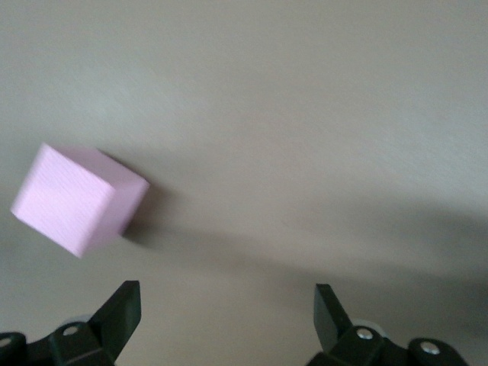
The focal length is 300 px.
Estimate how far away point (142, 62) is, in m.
0.261
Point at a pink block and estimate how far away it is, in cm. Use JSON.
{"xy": [78, 197], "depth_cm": 21.3}
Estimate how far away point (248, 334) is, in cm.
27.5
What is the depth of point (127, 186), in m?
0.231
